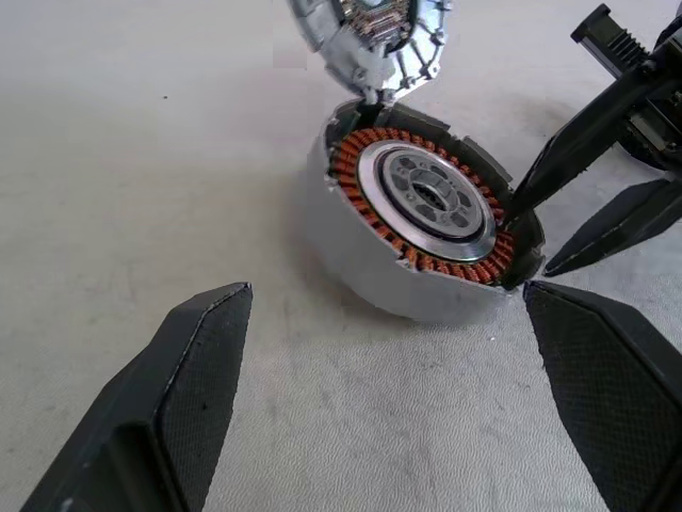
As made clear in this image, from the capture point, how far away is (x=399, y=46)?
0.475 feet

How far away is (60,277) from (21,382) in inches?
1.29

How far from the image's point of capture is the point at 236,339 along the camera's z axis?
8.5cm

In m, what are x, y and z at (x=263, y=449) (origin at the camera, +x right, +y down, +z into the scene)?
(-0.021, 0.052, 0.112)

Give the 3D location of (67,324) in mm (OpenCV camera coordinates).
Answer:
(-80, 20, 122)

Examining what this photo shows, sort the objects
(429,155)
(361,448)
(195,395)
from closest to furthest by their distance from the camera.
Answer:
1. (195,395)
2. (361,448)
3. (429,155)

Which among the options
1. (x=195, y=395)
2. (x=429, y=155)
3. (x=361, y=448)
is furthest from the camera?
(x=429, y=155)

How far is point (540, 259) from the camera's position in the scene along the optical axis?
0.514 feet

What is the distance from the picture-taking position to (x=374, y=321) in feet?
0.471

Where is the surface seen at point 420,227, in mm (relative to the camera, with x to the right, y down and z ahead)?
(27, -10, 143)

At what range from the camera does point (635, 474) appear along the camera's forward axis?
6.2cm

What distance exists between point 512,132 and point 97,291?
213 millimetres

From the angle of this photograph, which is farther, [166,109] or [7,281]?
[166,109]

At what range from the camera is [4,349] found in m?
0.114

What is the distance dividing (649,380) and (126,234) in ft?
0.482

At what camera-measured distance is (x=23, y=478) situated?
0.098 meters

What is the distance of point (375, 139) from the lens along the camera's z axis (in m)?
0.162

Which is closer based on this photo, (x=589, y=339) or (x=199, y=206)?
(x=589, y=339)

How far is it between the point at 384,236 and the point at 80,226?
0.102 metres

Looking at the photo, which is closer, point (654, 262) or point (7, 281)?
point (7, 281)

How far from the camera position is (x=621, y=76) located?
15.6 centimetres

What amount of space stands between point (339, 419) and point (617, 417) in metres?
0.074

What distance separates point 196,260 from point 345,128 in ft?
0.246
